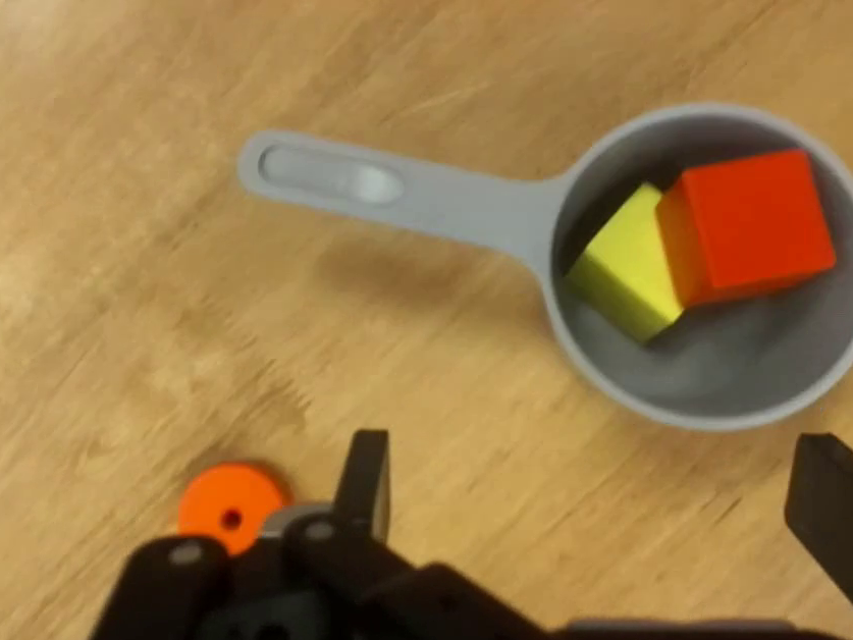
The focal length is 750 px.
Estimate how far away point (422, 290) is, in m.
0.256
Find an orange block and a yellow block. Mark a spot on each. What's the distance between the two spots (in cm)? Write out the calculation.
Orange block: at (742, 220), depth ~ 19.1 cm
Yellow block: at (620, 276), depth ~ 21.8 cm
Gap in the image plane ~ 2.7 cm
Depth gap = 21.8 - 19.1 = 2.7 cm
Total distance = sqrt(gap in the image plane**2 + depth gap**2) = sqrt(2.7**2 + 2.7**2) = 3.8 cm
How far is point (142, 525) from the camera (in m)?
0.255
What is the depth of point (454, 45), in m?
0.261
